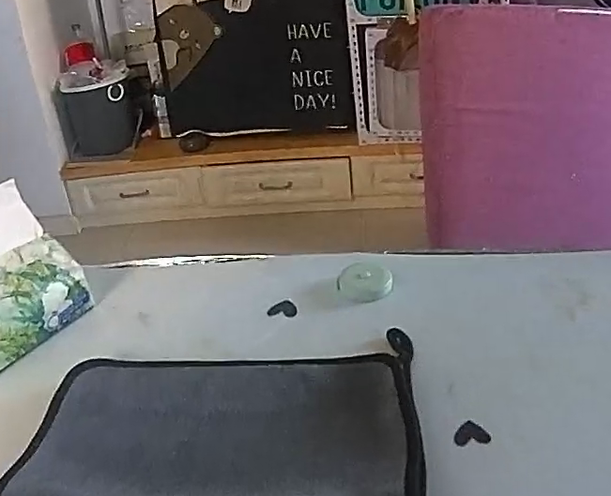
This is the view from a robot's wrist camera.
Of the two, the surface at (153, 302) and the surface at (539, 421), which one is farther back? The surface at (153, 302).
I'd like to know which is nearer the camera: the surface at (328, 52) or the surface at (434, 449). The surface at (434, 449).
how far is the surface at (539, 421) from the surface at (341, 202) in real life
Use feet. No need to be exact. 6 ft.
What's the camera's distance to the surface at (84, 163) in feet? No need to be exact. 8 ft.
